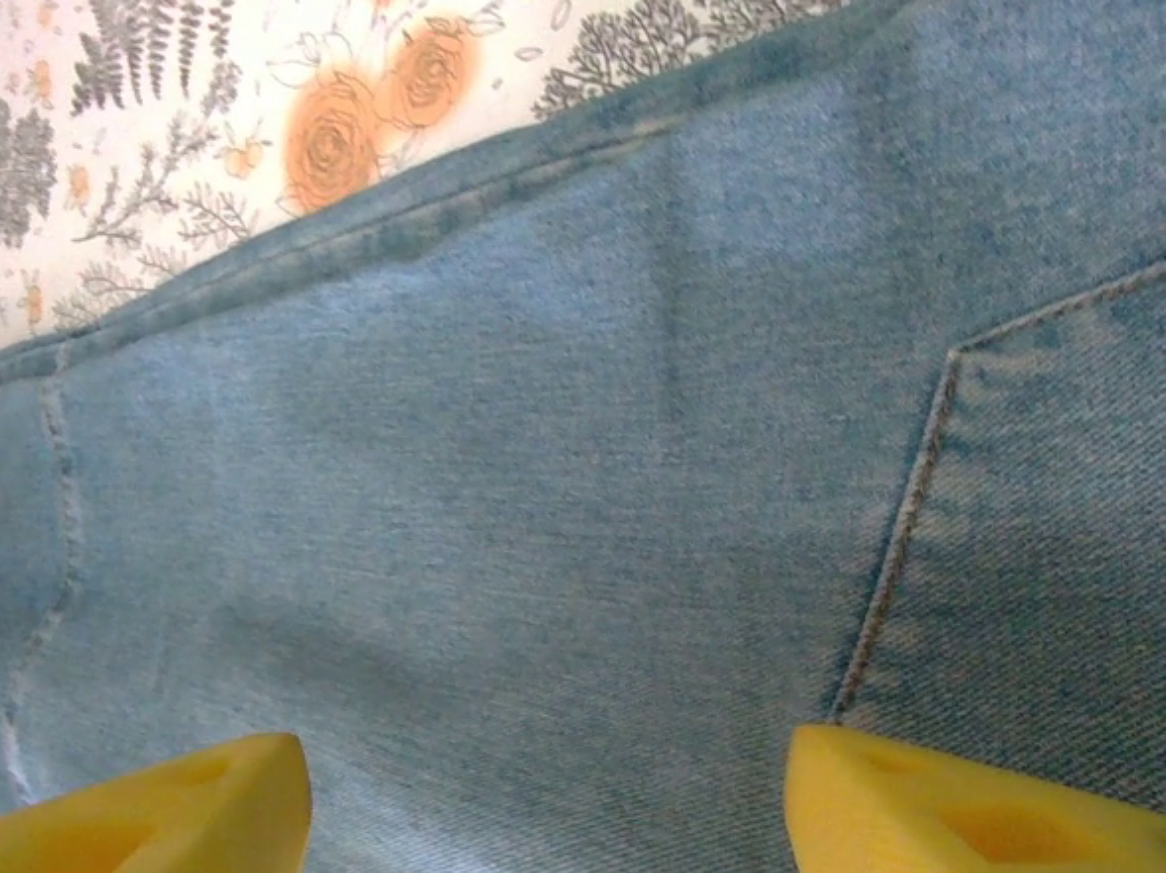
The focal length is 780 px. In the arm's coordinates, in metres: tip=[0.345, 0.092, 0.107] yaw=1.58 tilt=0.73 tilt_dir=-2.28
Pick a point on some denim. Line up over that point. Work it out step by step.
Denim: at (711, 414)
Where the gripper would land: (730, 663)
Error right in the picture ≈ -0.007 m
Error up in the picture ≈ 0.048 m
Picture right, in the arm's axes = (cos(yaw), sin(yaw)) = (cos(1.58), sin(1.58)) = (-0.009, 1.000)
Picture up, in the arm's axes = (-sin(yaw), cos(yaw)) = (-1.000, -0.009)
Move = error right × picture right + error up × picture up = -0.007 × (-0.009, 1.000) + 0.048 × (-1.000, -0.009) = (-0.048, -0.007) m
New position = tip + move = (0.345, 0.092) + (-0.048, -0.007) = (0.297, 0.085) m
Length of the move = √((-0.048)² + (-0.007)²) = 0.049 m
Lined up already (within 0.02 m)? 0.049 ≥ 0.02, so no
